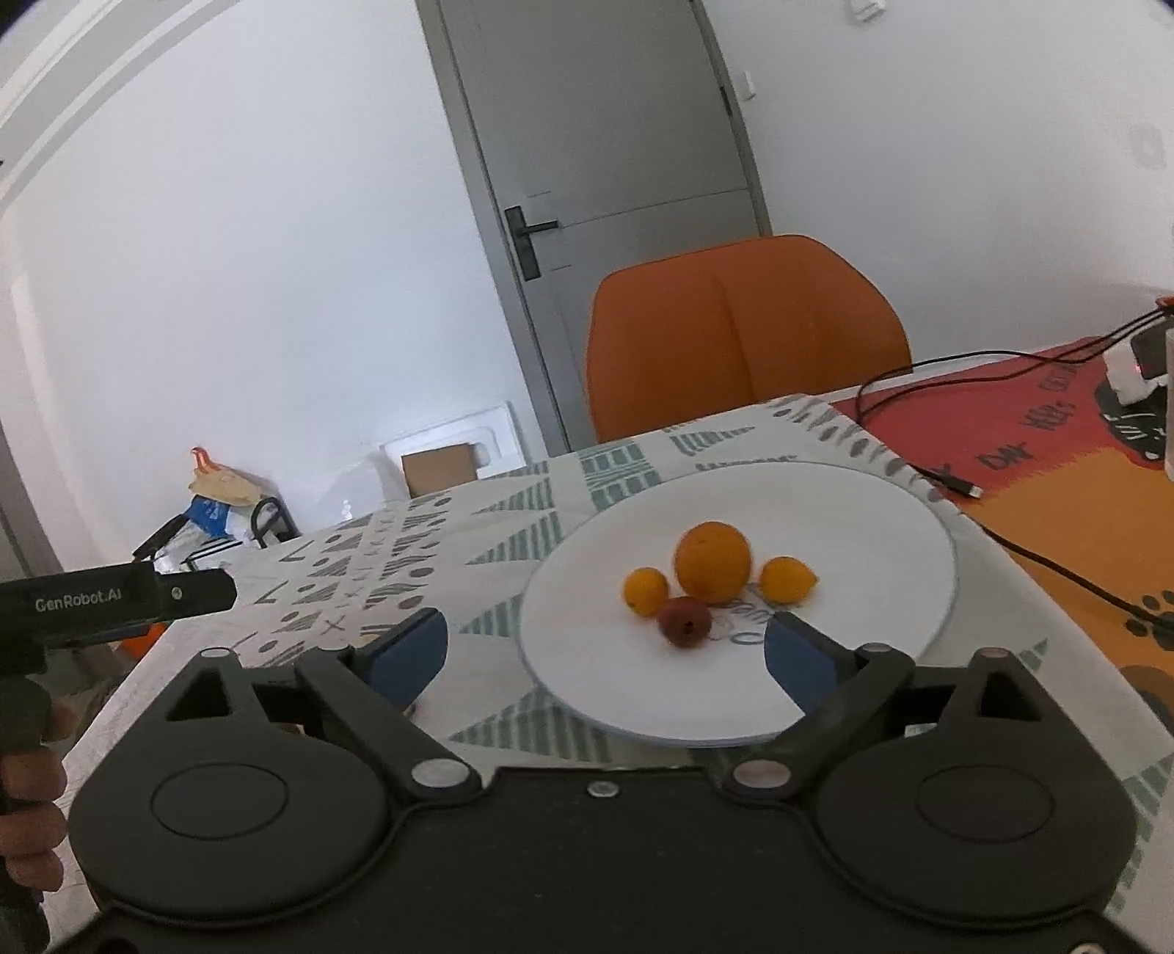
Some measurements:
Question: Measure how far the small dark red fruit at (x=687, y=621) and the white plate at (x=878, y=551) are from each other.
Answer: 0.102 metres

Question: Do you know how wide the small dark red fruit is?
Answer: 0.024 metres

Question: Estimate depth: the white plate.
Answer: 0.246 metres

